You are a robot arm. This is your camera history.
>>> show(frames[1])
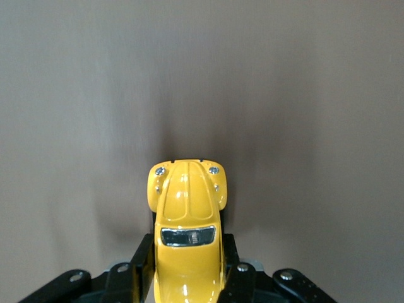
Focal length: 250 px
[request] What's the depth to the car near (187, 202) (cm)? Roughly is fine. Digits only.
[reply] 13
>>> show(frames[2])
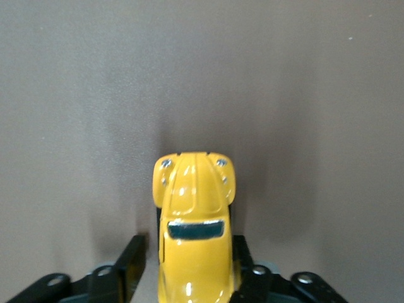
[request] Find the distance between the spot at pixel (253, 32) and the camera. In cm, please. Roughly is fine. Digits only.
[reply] 15
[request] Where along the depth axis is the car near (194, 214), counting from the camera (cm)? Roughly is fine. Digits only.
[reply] 12
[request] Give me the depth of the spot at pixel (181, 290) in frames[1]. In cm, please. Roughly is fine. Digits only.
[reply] 13
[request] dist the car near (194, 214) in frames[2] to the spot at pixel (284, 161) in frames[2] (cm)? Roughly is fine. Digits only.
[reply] 7
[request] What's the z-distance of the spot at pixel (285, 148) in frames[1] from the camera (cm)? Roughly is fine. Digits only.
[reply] 16
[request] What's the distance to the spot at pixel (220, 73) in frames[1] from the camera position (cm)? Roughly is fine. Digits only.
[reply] 15
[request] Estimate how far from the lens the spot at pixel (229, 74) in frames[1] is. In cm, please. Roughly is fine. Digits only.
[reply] 15
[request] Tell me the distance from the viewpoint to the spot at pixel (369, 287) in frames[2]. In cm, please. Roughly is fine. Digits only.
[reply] 17
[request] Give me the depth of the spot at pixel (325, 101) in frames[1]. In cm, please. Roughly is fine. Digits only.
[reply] 16
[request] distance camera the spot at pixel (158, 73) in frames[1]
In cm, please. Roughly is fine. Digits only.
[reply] 15
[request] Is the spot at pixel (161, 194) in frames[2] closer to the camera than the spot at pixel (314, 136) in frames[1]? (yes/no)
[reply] Yes.
